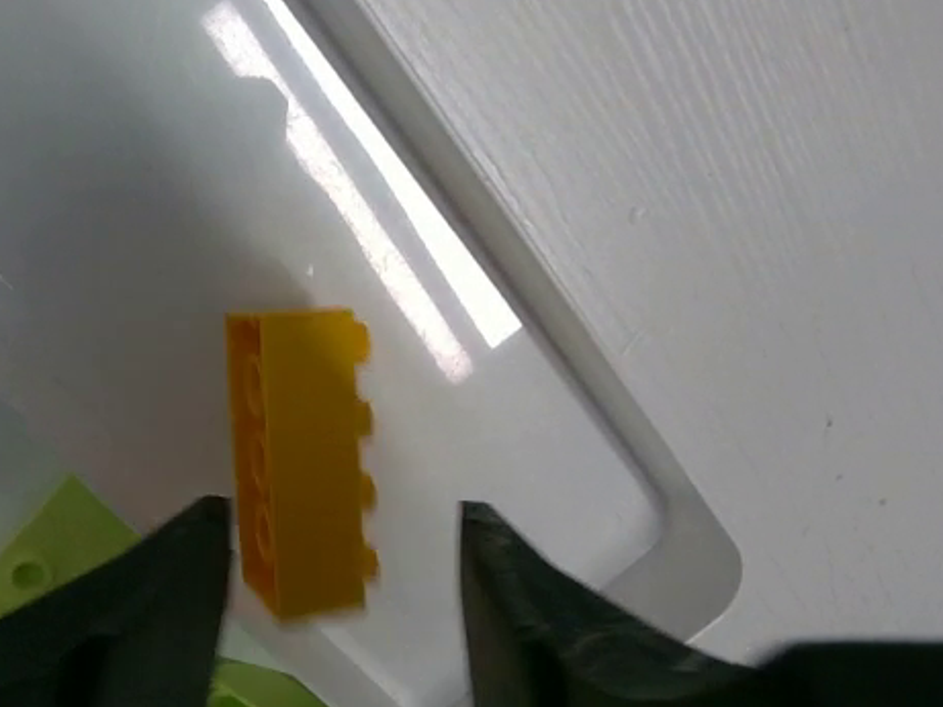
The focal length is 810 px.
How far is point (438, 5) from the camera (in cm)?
17.9
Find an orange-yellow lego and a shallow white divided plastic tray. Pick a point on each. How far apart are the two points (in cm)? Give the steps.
Orange-yellow lego: pixel (301, 417), depth ≈ 15.8 cm
Shallow white divided plastic tray: pixel (80, 144), depth ≈ 17.4 cm
Offset in the image plane ≈ 7.8 cm
Depth offset = 17.4 − 15.8 = 1.6 cm
Straight-line distance = √(offset in the image plane² + depth offset²) = √(7.8² + 1.6²) = 8.0 cm
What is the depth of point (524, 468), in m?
0.220
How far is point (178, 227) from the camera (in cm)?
18.3
